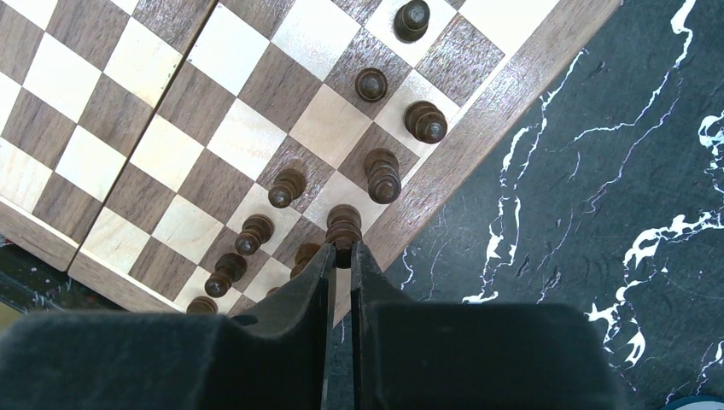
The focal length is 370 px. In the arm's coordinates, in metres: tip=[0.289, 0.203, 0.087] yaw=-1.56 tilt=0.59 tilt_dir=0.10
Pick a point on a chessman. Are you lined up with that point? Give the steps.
Chessman: pixel (423, 120)
Where the gripper would land: (347, 233)
Gap right in the picture ≈ 0.032 m
Gap up in the picture ≈ 0.051 m
Picture right, in the arm's axes = (cos(yaw), sin(yaw)) = (cos(-1.56), sin(-1.56)) = (0.011, -1.000)
Picture up, in the arm's axes = (-sin(yaw), cos(yaw)) = (1.000, 0.011)
Move = gap right × picture right + gap up × picture up = 0.032 × (0.011, -1.000) + 0.051 × (1.000, 0.011) = (0.051, -0.031) m
Target = tip + move = (0.289, 0.203) + (0.051, -0.031) = (0.340, 0.172) m
Length of the move = √(0.051² + (-0.031)²) = 0.060 m
Lined up (within 0.02 m)? 0.060 ≥ 0.02, so no
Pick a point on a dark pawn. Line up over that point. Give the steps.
Dark pawn: pixel (257, 232)
Where the gripper would land: (347, 233)
Gap right in the picture ≈ -0.046 m
Gap up in the picture ≈ -0.005 m
Picture right, in the arm's axes = (cos(yaw), sin(yaw)) = (cos(-1.56), sin(-1.56)) = (0.011, -1.000)
Picture up, in the arm's axes = (-sin(yaw), cos(yaw)) = (1.000, 0.011)
Move = gap right × picture right + gap up × picture up = -0.046 × (0.011, -1.000) + (-0.005) × (1.000, 0.011) = (-0.006, 0.046) m
Target = tip + move = (0.289, 0.203) + (-0.006, 0.046) = (0.283, 0.249) m
Length of the move = √((-0.006)² + 0.046²) = 0.046 m
Lined up already (within 0.02 m)? 0.046 ≥ 0.02, so no
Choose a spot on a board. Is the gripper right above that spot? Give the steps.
Board: pixel (91, 53)
Where the gripper would land: (347, 233)
Gap right in the picture ≈ -0.122 m
Gap up in the picture ≈ 0.081 m
Picture right, in the arm's axes = (cos(yaw), sin(yaw)) = (cos(-1.56), sin(-1.56)) = (0.011, -1.000)
Picture up, in the arm's axes = (-sin(yaw), cos(yaw)) = (1.000, 0.011)
Move = gap right × picture right + gap up × picture up = -0.122 × (0.011, -1.000) + 0.081 × (1.000, 0.011) = (0.080, 0.123) m
Target = tip + move = (0.289, 0.203) + (0.080, 0.123) = (0.369, 0.326) m
Length of the move = √(0.080² + 0.123²) = 0.147 m
Lined up (within 0.02 m)? 0.147 ≥ 0.02, so no
